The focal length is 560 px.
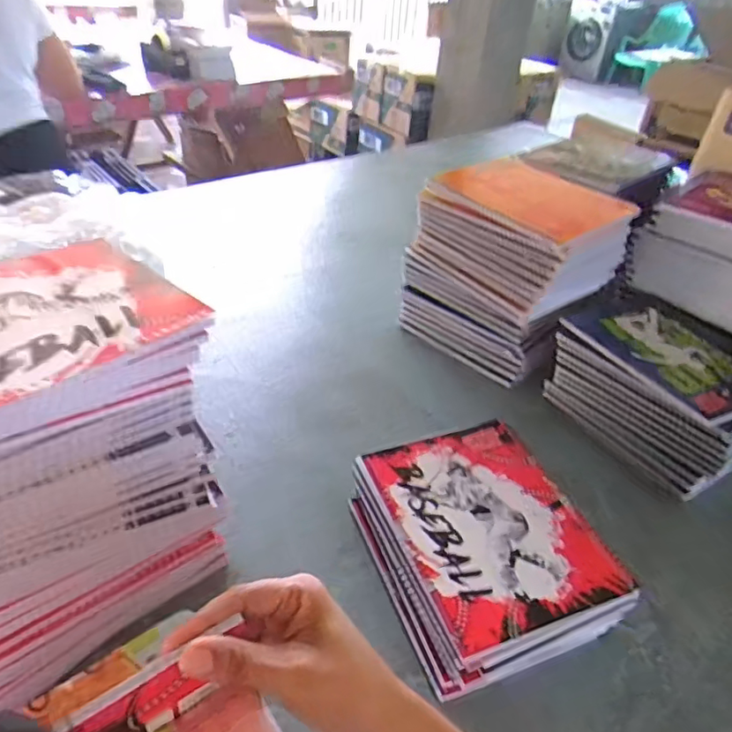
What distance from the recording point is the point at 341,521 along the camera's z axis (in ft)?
1.794

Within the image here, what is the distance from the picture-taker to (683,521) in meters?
0.628

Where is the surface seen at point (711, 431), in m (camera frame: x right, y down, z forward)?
(0.329, 0.063, 0.535)

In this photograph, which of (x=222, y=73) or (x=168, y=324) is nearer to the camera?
(x=168, y=324)

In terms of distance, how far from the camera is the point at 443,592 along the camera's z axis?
0.413 meters

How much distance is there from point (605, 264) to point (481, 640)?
49.4cm

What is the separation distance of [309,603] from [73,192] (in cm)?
98.0

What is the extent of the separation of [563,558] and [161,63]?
253.0cm

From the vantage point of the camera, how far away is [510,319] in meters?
0.672

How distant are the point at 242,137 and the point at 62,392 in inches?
97.72

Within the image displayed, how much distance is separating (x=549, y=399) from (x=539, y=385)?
0.022 metres

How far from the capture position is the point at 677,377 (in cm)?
58.4

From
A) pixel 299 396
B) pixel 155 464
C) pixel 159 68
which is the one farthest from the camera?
pixel 159 68

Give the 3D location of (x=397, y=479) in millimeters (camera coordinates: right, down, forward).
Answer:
(28, 100, 497)

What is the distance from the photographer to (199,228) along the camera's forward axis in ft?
3.435

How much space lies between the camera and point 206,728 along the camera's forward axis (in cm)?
29.8

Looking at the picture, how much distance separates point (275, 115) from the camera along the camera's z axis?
2.354m

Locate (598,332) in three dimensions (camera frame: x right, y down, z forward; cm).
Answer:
(28.6, -4.2, 69.0)

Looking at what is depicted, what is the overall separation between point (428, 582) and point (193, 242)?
2.551ft

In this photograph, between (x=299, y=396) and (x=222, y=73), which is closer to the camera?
(x=299, y=396)

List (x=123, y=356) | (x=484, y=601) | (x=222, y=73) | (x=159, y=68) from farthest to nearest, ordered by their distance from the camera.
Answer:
(x=159, y=68)
(x=222, y=73)
(x=484, y=601)
(x=123, y=356)

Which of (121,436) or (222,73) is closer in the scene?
(121,436)

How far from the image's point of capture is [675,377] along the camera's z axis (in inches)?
23.21
